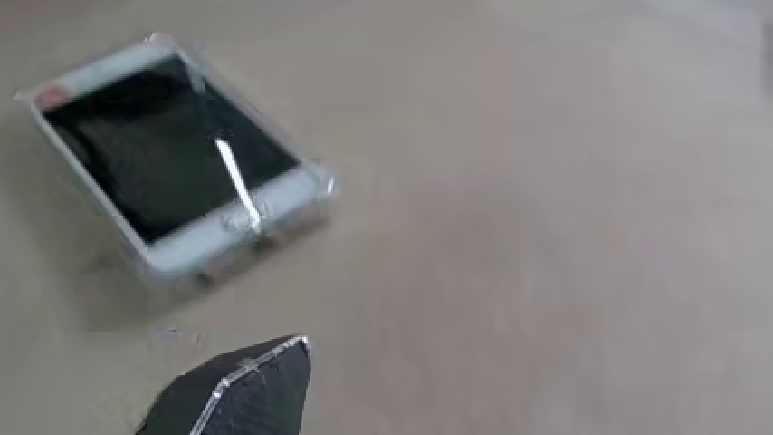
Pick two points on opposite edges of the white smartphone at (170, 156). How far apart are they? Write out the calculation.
Actual span ≈ 5.9 cm
Opposite edges: (98, 206), (246, 105)
Apparent span = sqrt((246 - 98)^2 + (206 - 105)^2) = 179 px
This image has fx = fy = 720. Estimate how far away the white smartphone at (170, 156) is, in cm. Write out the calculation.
Depth = focal length * actual span / apparent span = 720 * 5.9 / 179 = 23.7 cm
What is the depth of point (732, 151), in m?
0.22
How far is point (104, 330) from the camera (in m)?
0.20
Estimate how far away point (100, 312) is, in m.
0.20
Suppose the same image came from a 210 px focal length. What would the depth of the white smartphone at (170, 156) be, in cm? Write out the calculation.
Depth = focal length * actual span / apparent span = 210 * 5.9 / 179 = 6.9 cm
